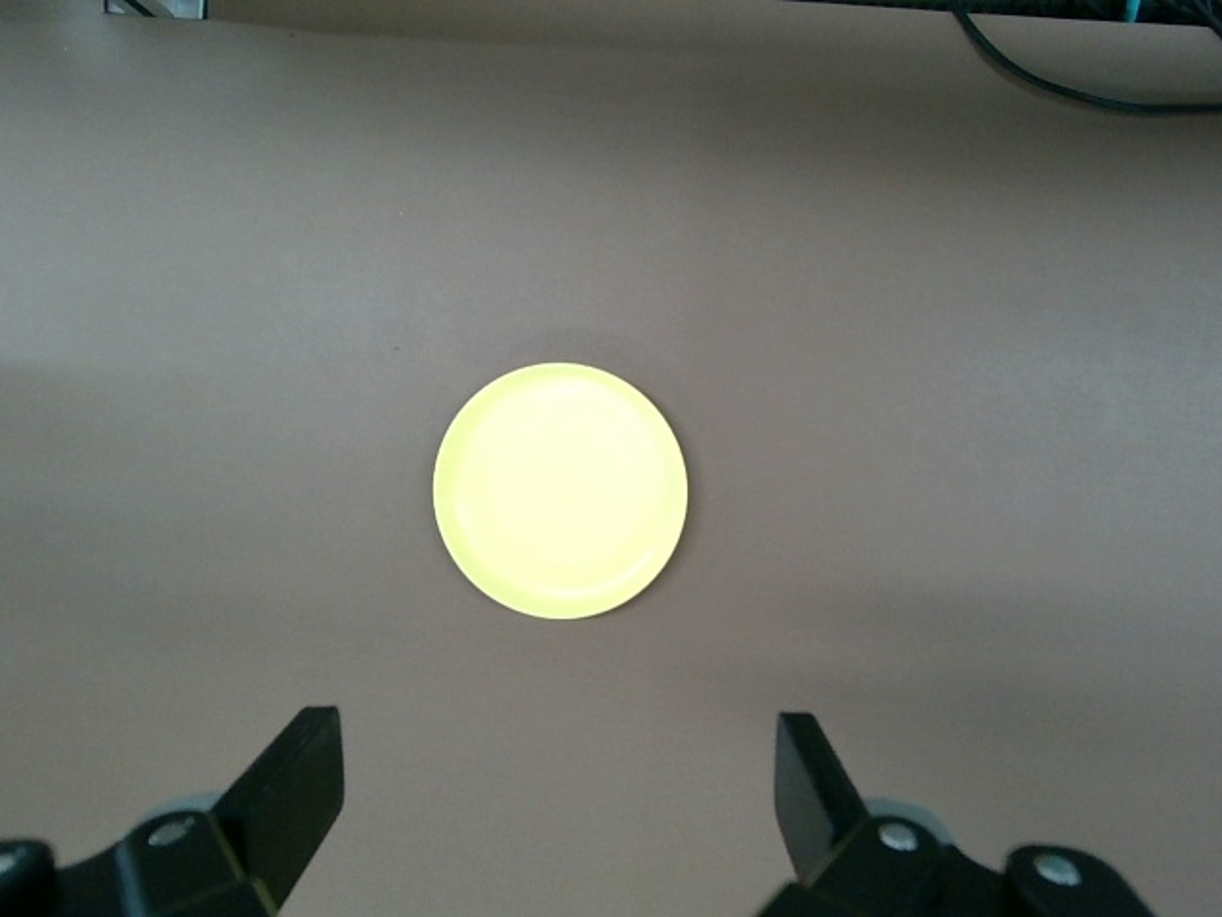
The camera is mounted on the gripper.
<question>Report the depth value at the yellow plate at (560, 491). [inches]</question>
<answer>About 22 inches.</answer>
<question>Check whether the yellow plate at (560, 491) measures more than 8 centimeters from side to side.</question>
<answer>Yes</answer>
